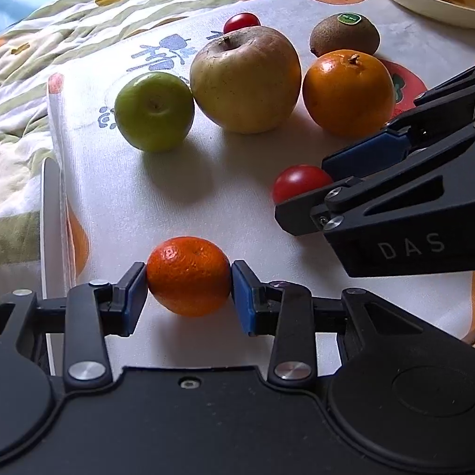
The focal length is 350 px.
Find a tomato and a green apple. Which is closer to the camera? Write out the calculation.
Tomato: at (295, 180), depth ≈ 16.6 cm
Green apple: at (153, 110), depth ≈ 20.2 cm
Compare the depths: 16.6 < 20.2
Closer: tomato
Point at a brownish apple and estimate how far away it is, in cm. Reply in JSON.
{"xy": [246, 76], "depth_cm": 18.4}
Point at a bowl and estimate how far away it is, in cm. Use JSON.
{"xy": [454, 11], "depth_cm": 24.0}
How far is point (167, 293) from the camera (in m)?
0.134
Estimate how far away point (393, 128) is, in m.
0.141
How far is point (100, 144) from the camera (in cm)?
25.3
